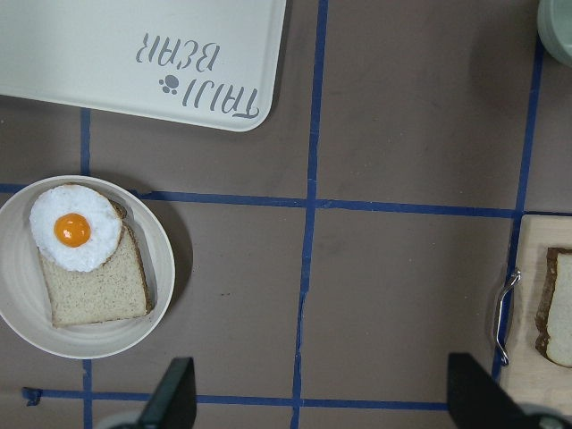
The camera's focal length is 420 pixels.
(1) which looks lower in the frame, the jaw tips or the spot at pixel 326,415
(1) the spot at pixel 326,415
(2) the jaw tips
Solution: 1
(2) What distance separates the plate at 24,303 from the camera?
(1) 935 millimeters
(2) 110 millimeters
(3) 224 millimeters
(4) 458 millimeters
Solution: 4
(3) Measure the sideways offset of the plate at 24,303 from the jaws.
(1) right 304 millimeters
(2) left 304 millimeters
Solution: 2
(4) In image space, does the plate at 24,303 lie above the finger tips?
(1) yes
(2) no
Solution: 1
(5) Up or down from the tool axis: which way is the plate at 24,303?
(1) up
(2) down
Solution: 2
